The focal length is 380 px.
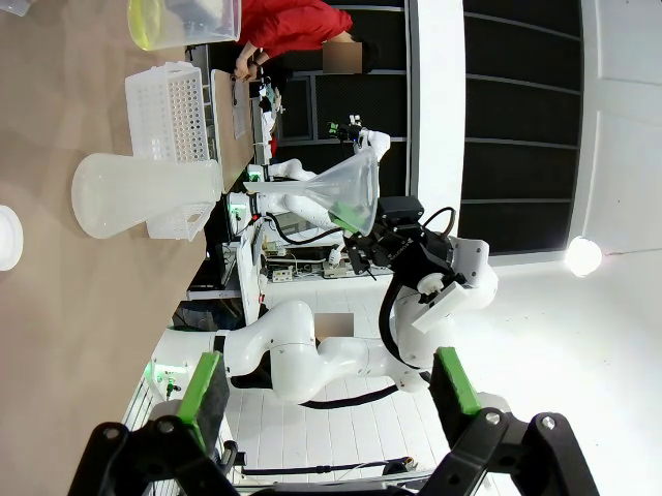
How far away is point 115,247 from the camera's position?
1.484 feet

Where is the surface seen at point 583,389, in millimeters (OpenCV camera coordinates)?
(2343, 1238, 2726)

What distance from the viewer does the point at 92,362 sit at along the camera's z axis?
0.36 m

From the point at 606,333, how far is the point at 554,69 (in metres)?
3.40

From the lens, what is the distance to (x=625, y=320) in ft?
11.08

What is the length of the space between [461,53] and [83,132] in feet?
14.89

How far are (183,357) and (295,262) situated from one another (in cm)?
441.2

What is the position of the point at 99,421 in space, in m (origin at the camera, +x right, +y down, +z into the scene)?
(-0.268, 0.195, 0.350)

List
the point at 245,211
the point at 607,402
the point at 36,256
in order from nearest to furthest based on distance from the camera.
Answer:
the point at 36,256 → the point at 245,211 → the point at 607,402

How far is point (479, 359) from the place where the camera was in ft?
11.16

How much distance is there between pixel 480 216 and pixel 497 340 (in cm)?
194.0

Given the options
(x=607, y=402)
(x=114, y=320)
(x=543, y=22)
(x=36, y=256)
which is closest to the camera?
(x=36, y=256)

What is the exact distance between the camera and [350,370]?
86.3cm

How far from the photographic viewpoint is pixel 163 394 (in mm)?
789

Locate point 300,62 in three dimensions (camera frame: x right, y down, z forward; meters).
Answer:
(-0.356, -2.387, 4.227)

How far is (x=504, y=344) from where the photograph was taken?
3.52 m

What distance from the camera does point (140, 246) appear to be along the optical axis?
535mm

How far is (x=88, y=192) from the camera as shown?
1.223 ft

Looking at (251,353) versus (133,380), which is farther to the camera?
(251,353)

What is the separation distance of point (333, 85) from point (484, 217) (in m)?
2.70

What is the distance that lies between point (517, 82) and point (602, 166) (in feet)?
5.30

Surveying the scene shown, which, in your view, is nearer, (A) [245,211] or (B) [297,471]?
(B) [297,471]

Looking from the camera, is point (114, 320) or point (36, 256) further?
point (114, 320)
